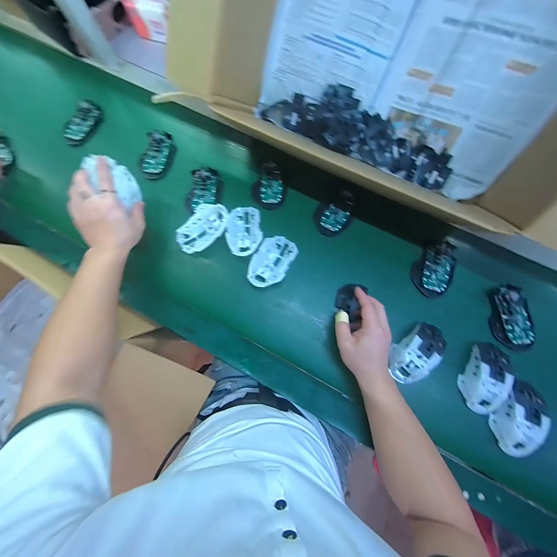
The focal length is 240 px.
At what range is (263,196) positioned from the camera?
1.635 ft

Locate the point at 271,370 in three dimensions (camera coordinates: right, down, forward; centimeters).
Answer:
(-1.3, 17.2, 43.8)

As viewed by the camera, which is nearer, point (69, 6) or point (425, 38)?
point (425, 38)

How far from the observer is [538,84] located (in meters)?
0.376

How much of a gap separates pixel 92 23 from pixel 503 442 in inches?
45.30

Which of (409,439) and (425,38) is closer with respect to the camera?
(409,439)

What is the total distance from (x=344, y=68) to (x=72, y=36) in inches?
24.76

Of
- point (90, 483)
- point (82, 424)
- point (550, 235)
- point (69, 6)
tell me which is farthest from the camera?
point (69, 6)

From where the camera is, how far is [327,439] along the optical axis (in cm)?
44.7

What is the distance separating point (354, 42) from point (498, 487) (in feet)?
2.599

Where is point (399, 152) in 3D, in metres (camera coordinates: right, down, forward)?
(0.250, -0.260, 0.485)

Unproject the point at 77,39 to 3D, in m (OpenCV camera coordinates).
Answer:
(-0.469, -0.558, 0.547)

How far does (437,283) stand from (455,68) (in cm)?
37.6

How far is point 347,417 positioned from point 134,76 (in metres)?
0.914

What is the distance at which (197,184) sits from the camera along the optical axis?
50.6cm

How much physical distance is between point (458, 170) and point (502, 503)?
1.864 feet

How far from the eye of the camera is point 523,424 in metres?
0.365

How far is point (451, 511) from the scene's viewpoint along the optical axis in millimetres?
296

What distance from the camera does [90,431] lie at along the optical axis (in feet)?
0.782

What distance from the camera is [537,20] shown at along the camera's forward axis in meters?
0.349

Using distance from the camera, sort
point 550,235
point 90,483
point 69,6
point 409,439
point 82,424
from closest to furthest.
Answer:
point 90,483 < point 82,424 < point 550,235 < point 409,439 < point 69,6

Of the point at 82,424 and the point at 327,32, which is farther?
the point at 327,32

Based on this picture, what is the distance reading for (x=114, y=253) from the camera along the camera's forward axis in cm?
39.0
